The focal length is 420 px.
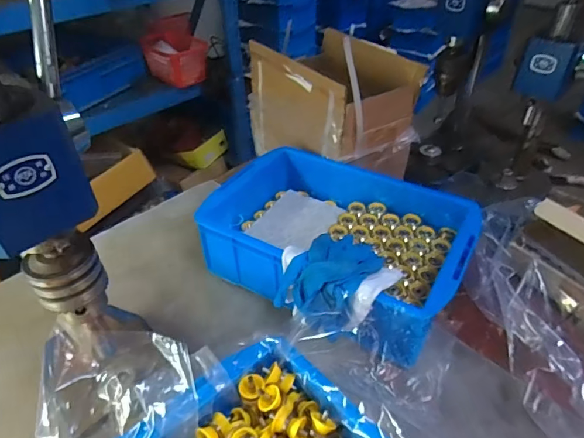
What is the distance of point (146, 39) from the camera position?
1.245 meters

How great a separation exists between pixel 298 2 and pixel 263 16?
0.155 m

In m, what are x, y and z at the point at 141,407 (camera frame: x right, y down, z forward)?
(-0.128, 0.161, 0.357)

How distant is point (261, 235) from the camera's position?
64.9 cm

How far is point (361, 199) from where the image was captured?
2.310 ft

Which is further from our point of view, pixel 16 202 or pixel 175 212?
pixel 175 212

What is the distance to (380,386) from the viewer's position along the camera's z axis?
0.445 metres

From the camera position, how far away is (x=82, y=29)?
1.275 metres

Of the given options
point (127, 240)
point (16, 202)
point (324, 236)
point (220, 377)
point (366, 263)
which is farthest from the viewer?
point (127, 240)

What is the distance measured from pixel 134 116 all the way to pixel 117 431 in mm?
1092

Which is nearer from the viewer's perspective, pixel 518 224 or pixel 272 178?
pixel 518 224

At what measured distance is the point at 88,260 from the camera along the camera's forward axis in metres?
0.313

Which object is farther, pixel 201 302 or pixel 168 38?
pixel 168 38

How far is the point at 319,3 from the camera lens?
180.1cm

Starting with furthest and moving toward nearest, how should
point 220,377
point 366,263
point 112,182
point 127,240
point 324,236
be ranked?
point 112,182 > point 127,240 > point 324,236 > point 366,263 > point 220,377

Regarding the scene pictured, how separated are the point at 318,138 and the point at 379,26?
165.6 centimetres

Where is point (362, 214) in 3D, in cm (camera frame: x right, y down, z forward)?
(11.1, -0.8, 65.6)

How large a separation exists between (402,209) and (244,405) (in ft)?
1.310

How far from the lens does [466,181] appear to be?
673 millimetres

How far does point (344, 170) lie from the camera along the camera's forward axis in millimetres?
689

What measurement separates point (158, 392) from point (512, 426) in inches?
14.81

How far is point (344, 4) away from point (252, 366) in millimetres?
1891

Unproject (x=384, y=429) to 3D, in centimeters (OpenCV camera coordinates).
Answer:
(7.6, 17.5, 34.7)
